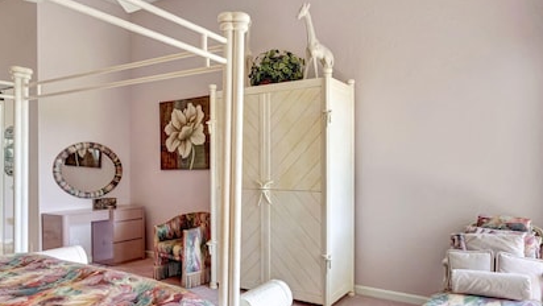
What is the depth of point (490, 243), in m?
2.727
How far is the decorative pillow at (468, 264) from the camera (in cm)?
269.9
